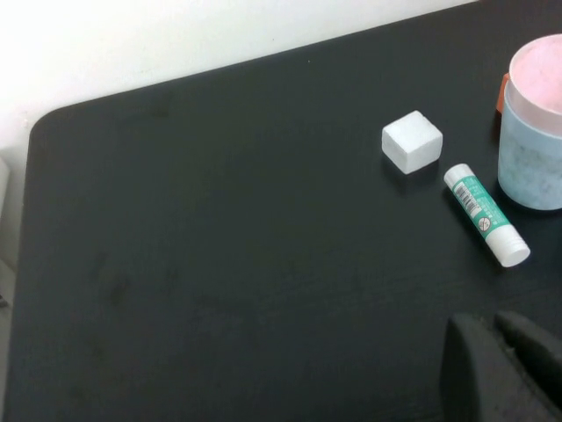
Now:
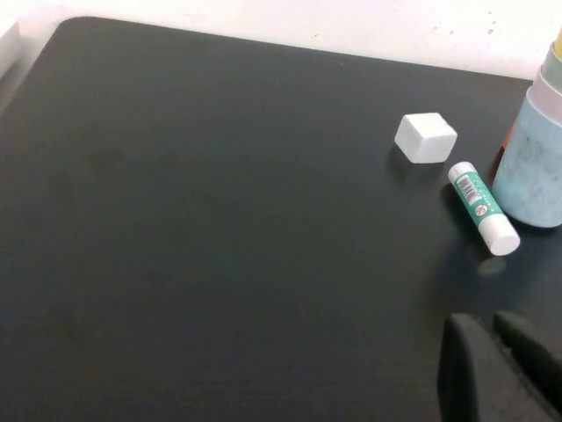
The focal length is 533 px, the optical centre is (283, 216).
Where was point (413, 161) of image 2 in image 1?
[405, 172]
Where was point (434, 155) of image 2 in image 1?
[424, 160]
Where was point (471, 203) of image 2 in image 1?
[472, 215]
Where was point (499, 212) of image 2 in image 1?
[503, 223]
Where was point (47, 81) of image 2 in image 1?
[41, 215]
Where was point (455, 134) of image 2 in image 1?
[440, 134]
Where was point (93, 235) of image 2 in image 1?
[130, 391]
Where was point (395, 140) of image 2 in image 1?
[383, 150]
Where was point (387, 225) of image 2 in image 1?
[395, 270]
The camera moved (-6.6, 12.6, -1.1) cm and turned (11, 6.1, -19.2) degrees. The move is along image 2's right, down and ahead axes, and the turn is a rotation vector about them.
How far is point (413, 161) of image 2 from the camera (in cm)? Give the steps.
Same point in image 1: (405, 172)
Lens distortion: small
With the camera's turn undone = (405, 172) rotated by (-11, -6.1, 19.2) degrees = (339, 306)
Parallax in y = 306 - 161 = 145 px
Pixels from centre = 306 - 216 = 90 px
Depth = (focal length * move down - pixels from centre * move ahead) / parallax = (533 * 12.6 - 90 * (-1.1)) / 145 = (6715.8 - (-99)) / 145 = 6814.8 / 145 = 47.0 cm
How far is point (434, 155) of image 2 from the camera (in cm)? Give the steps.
Same point in image 1: (424, 160)
Lens distortion: small
With the camera's turn undone = (424, 160) rotated by (-11, -6.1, 19.2) degrees = (360, 300)
Parallax in y = 300 - 155 = 145 px
Pixels from centre = 300 - 216 = 84 px
Depth = (focal length * move down - pixels from centre * move ahead) / parallax = (533 * 12.6 - 84 * (-1.1)) / 145 = (6715.8 - (-92.4)) / 145 = 6808.2 / 145 = 47.0 cm
